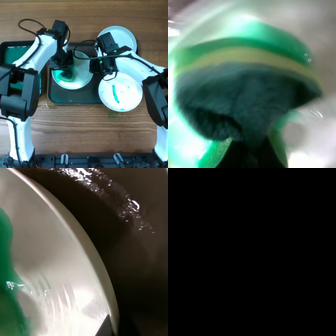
The picture puts point <145, 185> at a depth of 73 mm.
The camera's distance to point <59, 246> is greater than its distance to point <148, 211> by 26 mm.
The z-distance from the camera to the tray floor at <165, 268> is 75 mm.
Point <167, 210> is at a depth of 69 mm.
Of point <22, 227> and point <88, 257>, the camera is farther from point <22, 227>.
The direct distance between point <22, 227> and the tray floor at <165, 268> works out to 83 mm.
The distance between the lens and point <65, 301> is 110 mm.
Measured point to point, point <145, 185> and point <148, 211> are 11 mm apart.
